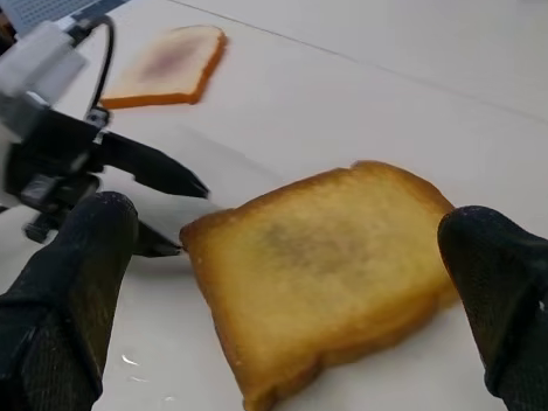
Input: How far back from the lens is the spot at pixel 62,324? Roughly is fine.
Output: 7 centimeters
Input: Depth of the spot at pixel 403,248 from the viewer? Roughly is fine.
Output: 23 centimeters
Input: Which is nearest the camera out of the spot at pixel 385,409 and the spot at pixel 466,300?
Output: the spot at pixel 466,300
